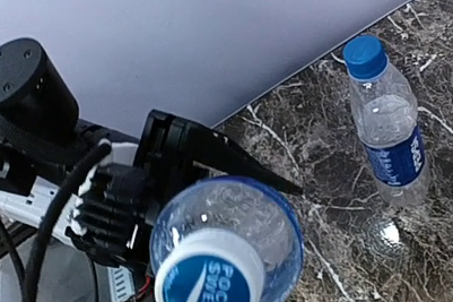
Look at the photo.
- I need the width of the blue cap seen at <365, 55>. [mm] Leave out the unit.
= 29
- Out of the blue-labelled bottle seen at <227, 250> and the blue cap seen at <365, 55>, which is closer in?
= blue-labelled bottle
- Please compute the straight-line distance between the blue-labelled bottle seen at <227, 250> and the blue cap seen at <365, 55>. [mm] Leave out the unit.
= 201
